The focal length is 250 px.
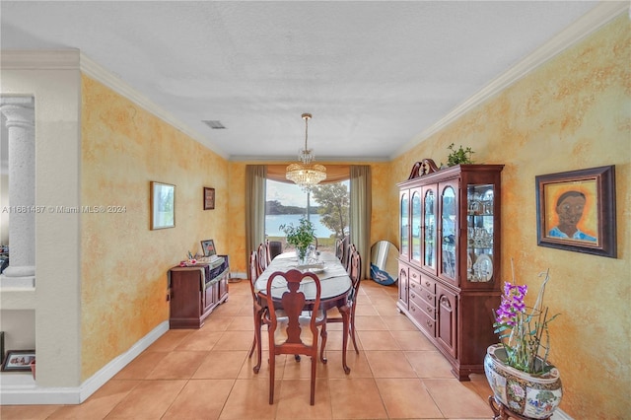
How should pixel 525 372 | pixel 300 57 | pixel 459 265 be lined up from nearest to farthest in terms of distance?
pixel 525 372 < pixel 300 57 < pixel 459 265

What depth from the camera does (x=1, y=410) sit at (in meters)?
1.92

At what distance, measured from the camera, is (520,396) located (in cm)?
146

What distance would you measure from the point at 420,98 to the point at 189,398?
355cm

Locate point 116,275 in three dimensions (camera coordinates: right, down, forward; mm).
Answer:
(-1883, 621, 2387)

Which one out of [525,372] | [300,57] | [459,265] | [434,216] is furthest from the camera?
[434,216]

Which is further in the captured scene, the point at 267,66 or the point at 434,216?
the point at 434,216

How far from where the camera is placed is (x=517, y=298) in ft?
5.15

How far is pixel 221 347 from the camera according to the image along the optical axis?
9.21 ft

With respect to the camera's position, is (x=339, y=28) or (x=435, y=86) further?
(x=435, y=86)

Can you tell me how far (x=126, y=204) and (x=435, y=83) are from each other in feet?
10.6

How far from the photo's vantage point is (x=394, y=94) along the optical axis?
8.58ft

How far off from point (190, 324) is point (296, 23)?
137 inches

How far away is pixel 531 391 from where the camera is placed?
142cm

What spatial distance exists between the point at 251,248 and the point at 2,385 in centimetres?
374

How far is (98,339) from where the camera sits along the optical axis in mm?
2182

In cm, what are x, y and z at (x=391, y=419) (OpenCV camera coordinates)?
(56, 153, 184)

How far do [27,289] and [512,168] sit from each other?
415 cm

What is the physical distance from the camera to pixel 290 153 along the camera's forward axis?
5.22 meters

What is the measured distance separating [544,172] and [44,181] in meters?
3.85

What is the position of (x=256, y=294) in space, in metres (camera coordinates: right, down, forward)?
(-0.56, 0.81, 2.42)

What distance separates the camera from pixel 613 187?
4.69 ft

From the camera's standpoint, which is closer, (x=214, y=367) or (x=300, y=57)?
(x=300, y=57)
